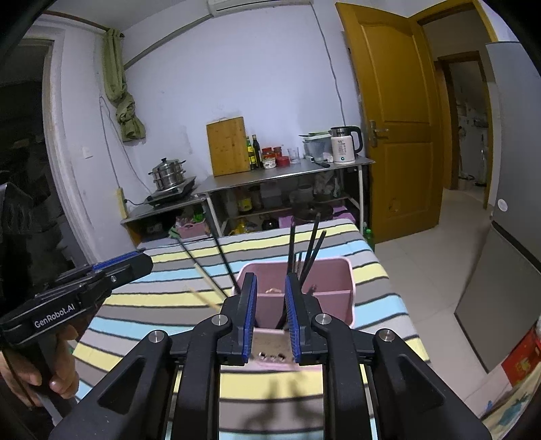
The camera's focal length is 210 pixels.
measured depth of the green curtain at column 122, row 85: 1.06 m
more remote of the spot at column 120, row 233 and the spot at column 384, row 236: the spot at column 384, row 236
3D dist the spot at column 310, row 72 to the green curtain at column 122, row 85: 1.53 m
